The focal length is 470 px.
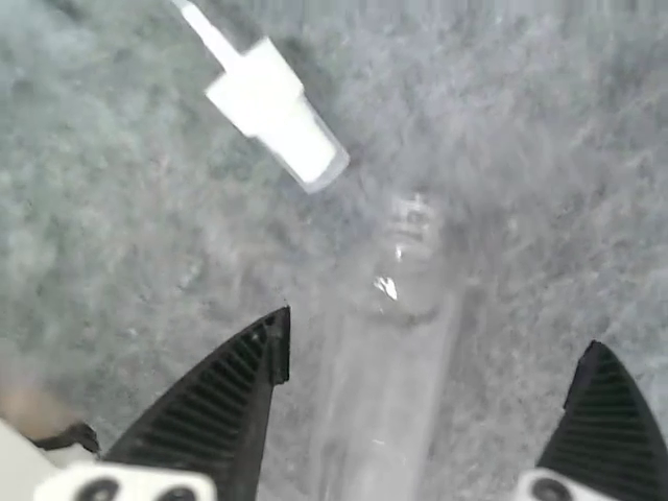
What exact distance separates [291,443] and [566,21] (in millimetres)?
188

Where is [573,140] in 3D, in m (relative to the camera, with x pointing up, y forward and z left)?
(0.040, 0.171, -0.083)

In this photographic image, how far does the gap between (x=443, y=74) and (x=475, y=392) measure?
0.427 ft

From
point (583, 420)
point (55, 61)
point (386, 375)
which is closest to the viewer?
point (583, 420)

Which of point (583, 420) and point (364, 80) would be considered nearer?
point (583, 420)

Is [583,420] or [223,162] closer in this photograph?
[583,420]

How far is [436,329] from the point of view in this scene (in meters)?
0.190

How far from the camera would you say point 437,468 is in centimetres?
21.4

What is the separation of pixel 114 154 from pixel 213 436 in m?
0.104

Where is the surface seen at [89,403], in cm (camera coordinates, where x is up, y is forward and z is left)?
(-5.8, 18.0, 9.7)

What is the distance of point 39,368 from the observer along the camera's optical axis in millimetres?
173

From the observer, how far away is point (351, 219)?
6.68 inches

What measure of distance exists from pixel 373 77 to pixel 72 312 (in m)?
0.133

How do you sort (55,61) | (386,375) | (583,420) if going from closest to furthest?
(583,420) → (55,61) → (386,375)

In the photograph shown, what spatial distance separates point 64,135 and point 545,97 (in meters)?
0.160

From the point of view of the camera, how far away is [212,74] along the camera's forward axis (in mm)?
147

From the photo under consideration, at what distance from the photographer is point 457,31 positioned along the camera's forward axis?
0.510 ft

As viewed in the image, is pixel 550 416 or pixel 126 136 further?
pixel 550 416

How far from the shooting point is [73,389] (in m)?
0.177

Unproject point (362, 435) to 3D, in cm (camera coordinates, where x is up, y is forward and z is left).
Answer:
(-7.9, 20.1, -0.8)

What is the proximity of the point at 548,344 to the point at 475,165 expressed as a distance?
8.5cm

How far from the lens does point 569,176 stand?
17.5cm

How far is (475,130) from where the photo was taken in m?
0.166
